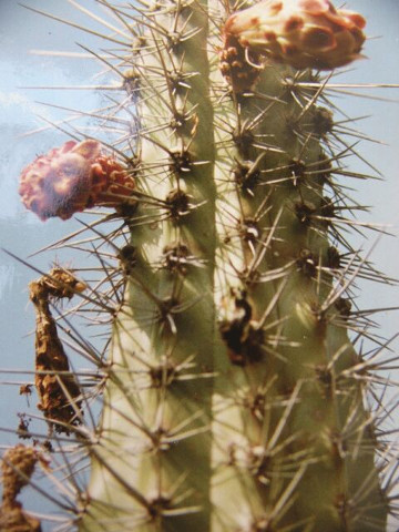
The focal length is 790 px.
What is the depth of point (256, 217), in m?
0.328
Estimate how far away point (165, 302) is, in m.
0.314
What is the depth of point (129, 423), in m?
0.301
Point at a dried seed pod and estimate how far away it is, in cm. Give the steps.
Pixel: (54, 351)
Edge pixels: (50, 272), (59, 431)
Size in pixels = √((59 − 50)² + (431 − 272)²) = 159 px
Physical size ≈ 7.4 cm
Depth = focal length × physical size / size in pixels = 790 × 7.4 / 159 = 36.8 cm
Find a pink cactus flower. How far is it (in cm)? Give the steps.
Pixel: (73, 181)
Edge pixels: (19, 188), (129, 174)
Size in pixels = √((129 − 19)² + (188 − 174)²) = 111 px
Physical size ≈ 4.7 cm
Depth = focal length × physical size / size in pixels = 790 × 4.7 / 111 = 33.5 cm
